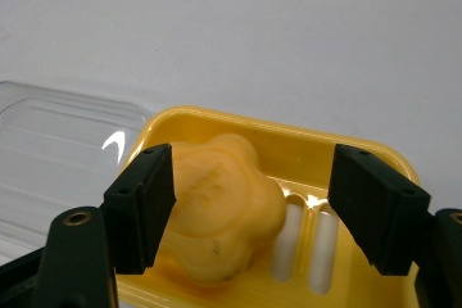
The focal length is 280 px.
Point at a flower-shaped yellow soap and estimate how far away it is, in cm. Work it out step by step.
Pixel: (226, 207)
Edges: (217, 283), (233, 134)
Span in the image = sqrt((233 - 217)^2 + (283 - 134)^2) = 150 px
Physical span: about 6.1 cm
Distance from the camera = focal length * physical span / span in the image = 280 * 6.1 / 150 = 11.4 cm
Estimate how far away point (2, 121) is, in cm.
20.1
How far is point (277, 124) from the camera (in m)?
0.13
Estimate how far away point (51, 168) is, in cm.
17.7
